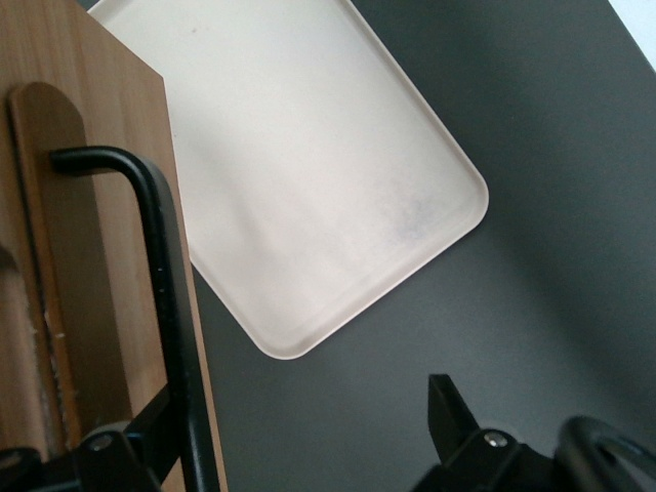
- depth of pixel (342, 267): 38 cm
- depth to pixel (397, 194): 38 cm
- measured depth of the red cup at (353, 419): Not visible
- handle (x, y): (169, 297)
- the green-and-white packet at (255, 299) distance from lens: Green-and-white packet not found
